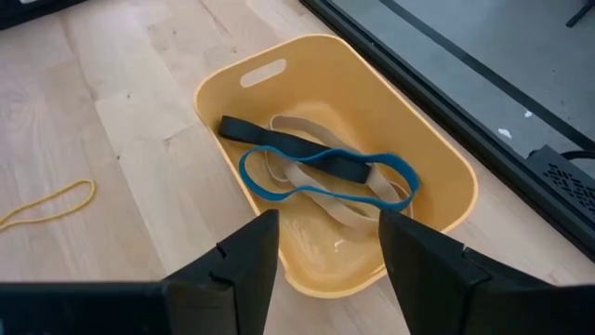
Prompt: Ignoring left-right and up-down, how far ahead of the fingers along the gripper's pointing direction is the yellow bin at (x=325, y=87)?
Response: Along where the gripper points, the separation between its tips and the yellow bin at (x=325, y=87) is 220 millimeters.

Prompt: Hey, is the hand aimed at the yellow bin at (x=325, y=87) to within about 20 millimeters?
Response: no

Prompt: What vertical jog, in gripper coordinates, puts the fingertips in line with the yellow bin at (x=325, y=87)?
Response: For the arm to point straight at the yellow bin at (x=325, y=87), its up/down shift in the tool frame is 26 millimeters up.

